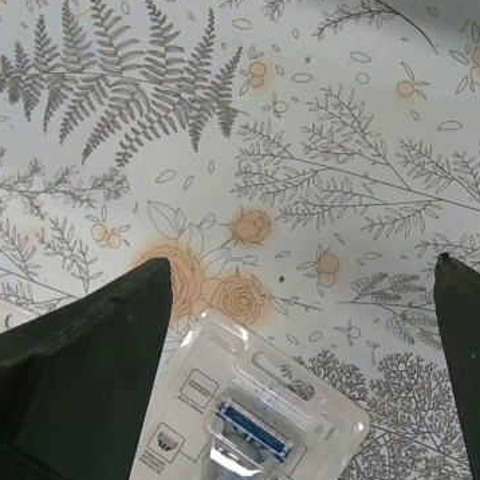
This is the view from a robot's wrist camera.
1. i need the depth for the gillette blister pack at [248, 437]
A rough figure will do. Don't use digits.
Two hundred sixty millimetres.
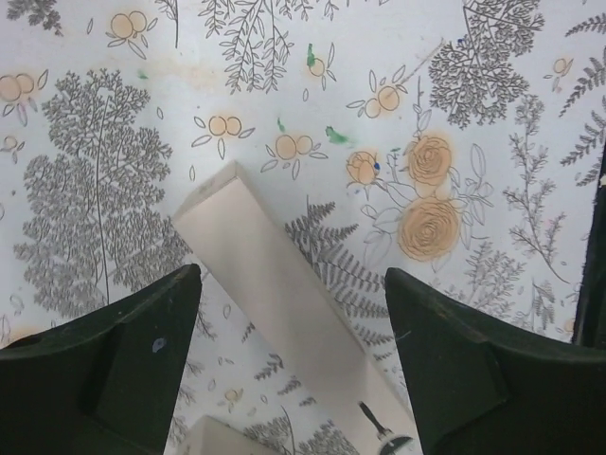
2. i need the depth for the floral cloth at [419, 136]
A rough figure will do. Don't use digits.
Two hundred six millimetres.
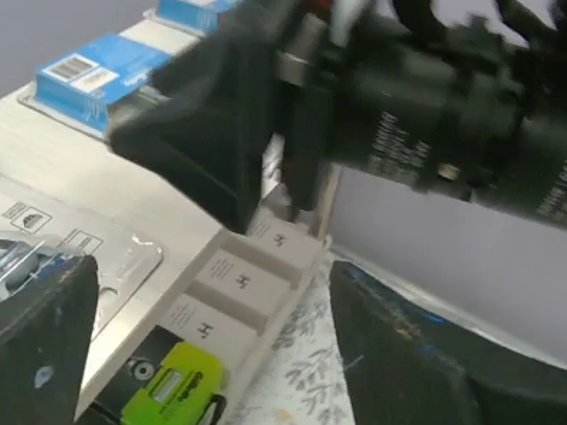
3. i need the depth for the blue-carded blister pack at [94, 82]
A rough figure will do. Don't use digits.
Three hundred seventy-eight millimetres.
